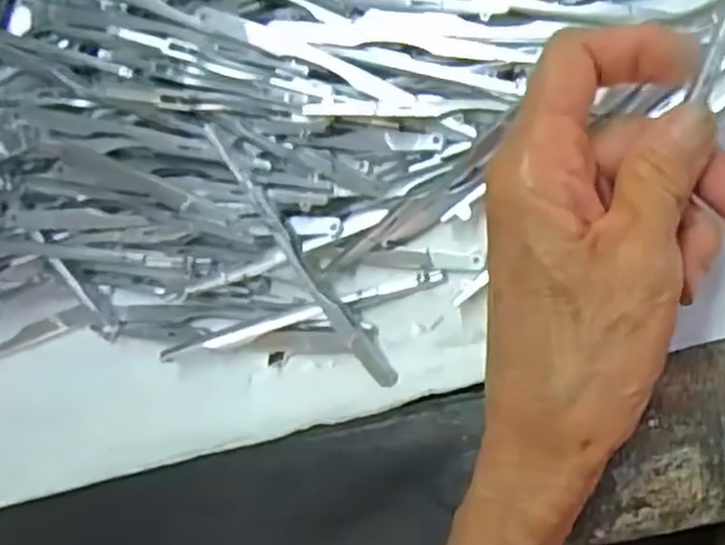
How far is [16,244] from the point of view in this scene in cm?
30.8

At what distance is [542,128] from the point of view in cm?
17.9

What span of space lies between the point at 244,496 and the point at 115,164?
4.82 inches

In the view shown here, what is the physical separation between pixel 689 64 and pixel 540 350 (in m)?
0.093

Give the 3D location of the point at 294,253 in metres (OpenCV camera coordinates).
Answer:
(-0.020, -0.007, 0.267)

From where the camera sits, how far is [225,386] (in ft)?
0.931

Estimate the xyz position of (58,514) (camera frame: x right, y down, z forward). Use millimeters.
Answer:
(-99, 82, 294)

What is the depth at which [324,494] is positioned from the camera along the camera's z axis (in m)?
0.259

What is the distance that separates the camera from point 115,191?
11.37 inches

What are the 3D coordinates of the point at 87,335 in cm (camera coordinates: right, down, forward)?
(-9.5, 2.2, 30.7)

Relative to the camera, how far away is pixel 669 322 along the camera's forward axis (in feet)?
0.562

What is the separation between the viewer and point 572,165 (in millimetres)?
177

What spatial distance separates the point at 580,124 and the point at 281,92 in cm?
12.2

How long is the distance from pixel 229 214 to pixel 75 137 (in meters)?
0.065

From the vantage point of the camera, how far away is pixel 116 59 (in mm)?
292

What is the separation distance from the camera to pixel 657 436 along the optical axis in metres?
0.236
